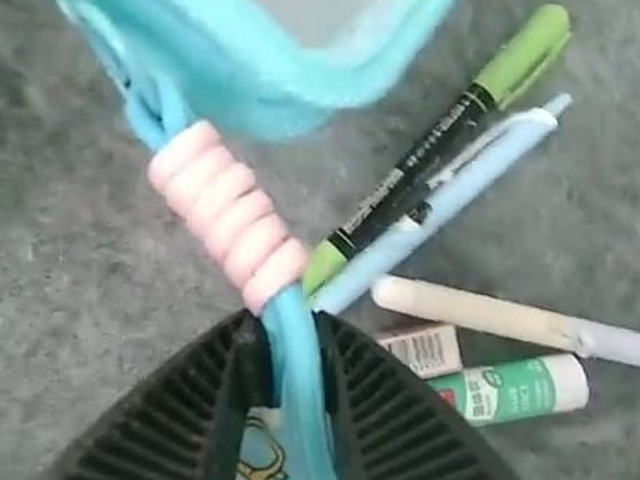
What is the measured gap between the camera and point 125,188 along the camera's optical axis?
21.6 centimetres

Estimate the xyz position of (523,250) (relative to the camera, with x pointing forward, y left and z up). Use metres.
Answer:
(0.233, -0.075, -0.004)

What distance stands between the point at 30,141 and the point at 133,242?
4.6 cm

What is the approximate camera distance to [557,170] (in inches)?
9.16

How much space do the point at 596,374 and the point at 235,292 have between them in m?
0.14

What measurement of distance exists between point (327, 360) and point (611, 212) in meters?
0.16

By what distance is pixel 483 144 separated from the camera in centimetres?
22.4

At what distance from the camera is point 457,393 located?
21.8 cm

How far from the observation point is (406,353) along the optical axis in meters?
0.21

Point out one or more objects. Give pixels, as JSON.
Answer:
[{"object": "zip cord", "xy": [291, 315]}]

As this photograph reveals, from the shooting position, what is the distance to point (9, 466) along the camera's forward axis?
0.717 ft

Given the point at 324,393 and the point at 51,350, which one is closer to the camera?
the point at 324,393

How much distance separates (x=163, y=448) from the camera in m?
0.09

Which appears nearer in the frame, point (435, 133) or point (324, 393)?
point (324, 393)

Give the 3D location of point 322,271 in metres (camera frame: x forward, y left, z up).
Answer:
(0.216, -0.001, -0.011)

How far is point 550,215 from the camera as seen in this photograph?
234 mm

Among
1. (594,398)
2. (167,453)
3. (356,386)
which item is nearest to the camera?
(167,453)

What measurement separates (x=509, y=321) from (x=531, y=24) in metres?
0.10
